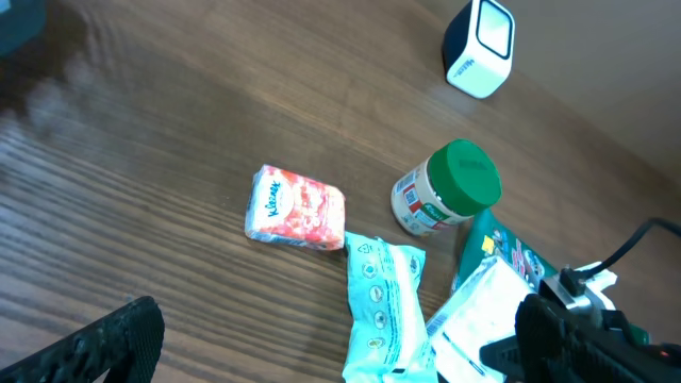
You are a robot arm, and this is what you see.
1. I'm trying to figure out if the point at (324,229) or the point at (466,119) is closer to the camera. Which?
the point at (324,229)
2. Quick one: depth of the point at (662,100)?
about 695mm
3. Depth reading at the point at (624,203)?
about 656mm
4. Tell me how far it is between the point at (662,100) and the point at (122,277).
about 955mm
5. distance from camera to the point at (38,299)?
about 189mm
6. Which of the point at (122,277) and the point at (209,151) is the camera farther from?
the point at (209,151)
7. Distance between the point at (209,151) and the point at (624,203) please
about 753mm
